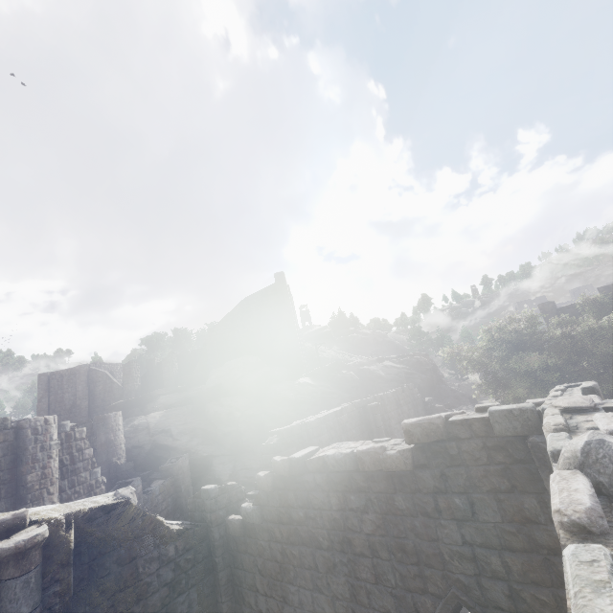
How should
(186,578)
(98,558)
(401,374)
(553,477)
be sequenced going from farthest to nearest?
(401,374)
(186,578)
(98,558)
(553,477)

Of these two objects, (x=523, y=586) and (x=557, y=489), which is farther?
(x=523, y=586)

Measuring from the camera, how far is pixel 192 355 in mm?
40938

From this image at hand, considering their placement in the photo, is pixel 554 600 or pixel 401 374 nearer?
pixel 554 600

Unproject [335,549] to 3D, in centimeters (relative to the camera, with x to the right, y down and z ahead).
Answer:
(64, 530, 669)

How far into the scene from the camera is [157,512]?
18031 millimetres

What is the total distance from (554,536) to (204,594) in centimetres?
861

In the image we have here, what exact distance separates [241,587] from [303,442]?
5.13m

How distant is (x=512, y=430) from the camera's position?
4676mm

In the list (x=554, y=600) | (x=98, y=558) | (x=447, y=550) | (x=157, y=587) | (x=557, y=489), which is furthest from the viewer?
(x=157, y=587)

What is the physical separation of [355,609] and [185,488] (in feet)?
58.9

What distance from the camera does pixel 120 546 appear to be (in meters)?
7.32

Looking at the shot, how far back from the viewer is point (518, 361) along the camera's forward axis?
21094 millimetres

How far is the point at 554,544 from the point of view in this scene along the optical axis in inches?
176

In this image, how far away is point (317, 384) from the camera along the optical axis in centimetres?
2886

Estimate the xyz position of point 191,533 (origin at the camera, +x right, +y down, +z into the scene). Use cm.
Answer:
(-323, 634, 858)

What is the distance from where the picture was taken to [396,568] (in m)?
5.85

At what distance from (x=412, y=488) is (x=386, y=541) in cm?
128

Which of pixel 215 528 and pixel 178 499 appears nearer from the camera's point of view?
pixel 215 528

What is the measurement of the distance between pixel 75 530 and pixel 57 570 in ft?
2.35

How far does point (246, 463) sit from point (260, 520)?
17297mm

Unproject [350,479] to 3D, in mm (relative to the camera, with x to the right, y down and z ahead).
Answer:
(931, 3695, 6551)

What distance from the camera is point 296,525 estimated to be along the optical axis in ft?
24.1
